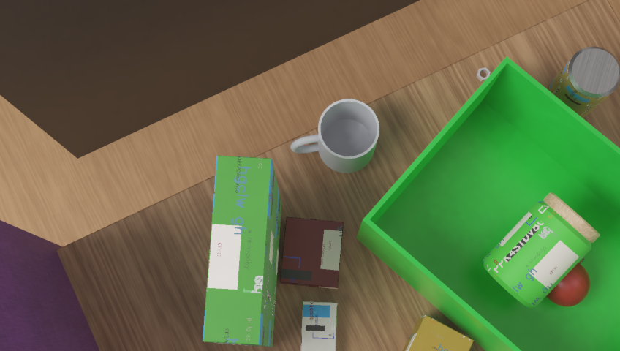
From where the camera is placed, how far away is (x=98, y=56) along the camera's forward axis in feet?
4.869

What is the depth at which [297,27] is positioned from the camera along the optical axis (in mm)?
1789

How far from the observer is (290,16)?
1714 mm

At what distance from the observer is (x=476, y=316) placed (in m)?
1.043

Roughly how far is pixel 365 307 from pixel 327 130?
24.1 cm

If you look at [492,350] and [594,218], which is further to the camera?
[594,218]

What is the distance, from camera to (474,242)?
4.024 feet

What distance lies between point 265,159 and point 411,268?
9.63 inches

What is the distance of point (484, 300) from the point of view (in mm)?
1212

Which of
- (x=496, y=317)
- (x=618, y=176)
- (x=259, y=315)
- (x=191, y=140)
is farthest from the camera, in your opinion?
(x=191, y=140)

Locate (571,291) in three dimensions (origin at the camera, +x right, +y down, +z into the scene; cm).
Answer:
(32.4, 14.3, 115.4)

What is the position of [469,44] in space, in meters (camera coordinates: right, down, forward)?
(0.335, -0.275, 1.963)

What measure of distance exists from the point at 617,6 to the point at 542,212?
1.026 meters

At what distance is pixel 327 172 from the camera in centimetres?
124.8

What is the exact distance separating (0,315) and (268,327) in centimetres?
32.4

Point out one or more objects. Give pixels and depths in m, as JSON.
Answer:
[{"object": "jar", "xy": [540, 250], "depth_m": 1.099}, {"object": "box", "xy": [311, 252], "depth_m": 1.202}]

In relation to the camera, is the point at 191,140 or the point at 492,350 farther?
the point at 191,140

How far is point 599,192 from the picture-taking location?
4.014 feet
